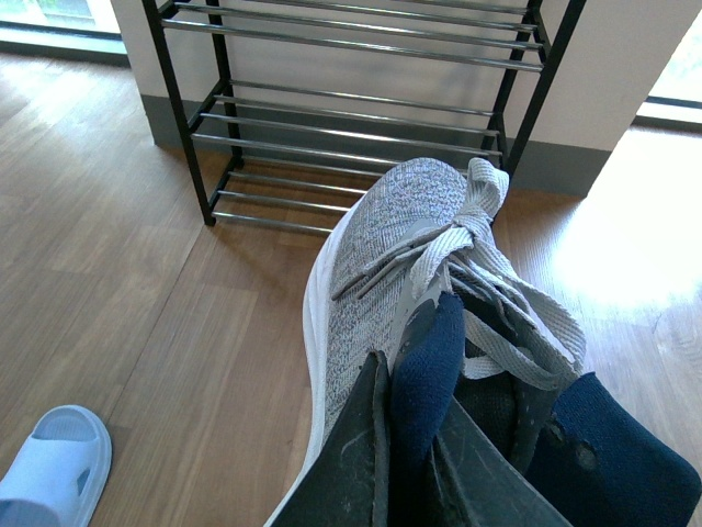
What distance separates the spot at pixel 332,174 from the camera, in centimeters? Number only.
93.4

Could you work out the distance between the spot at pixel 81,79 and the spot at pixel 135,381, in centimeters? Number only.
97.8

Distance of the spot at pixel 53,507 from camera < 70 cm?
Yes

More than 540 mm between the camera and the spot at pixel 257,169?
Yes

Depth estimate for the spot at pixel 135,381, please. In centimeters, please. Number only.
60.7

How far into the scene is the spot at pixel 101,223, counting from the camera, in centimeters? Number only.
80.8

